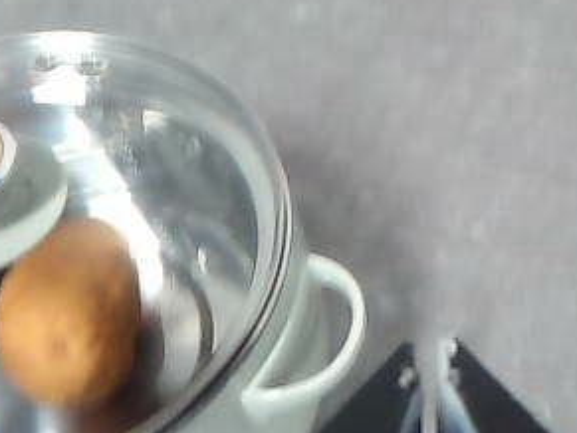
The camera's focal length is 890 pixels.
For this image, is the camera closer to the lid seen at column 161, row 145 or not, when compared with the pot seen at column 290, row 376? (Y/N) N
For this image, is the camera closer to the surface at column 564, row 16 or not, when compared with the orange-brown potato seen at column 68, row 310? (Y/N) N
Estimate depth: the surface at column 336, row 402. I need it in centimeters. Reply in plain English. The z-distance from the camera to the surface at column 336, row 402 is 49cm.
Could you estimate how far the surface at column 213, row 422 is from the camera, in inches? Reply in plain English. Seen from the camera, the surface at column 213, row 422 lies at a depth of 14in.
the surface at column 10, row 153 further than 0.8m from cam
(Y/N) N
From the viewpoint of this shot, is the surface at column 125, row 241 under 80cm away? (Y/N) Y
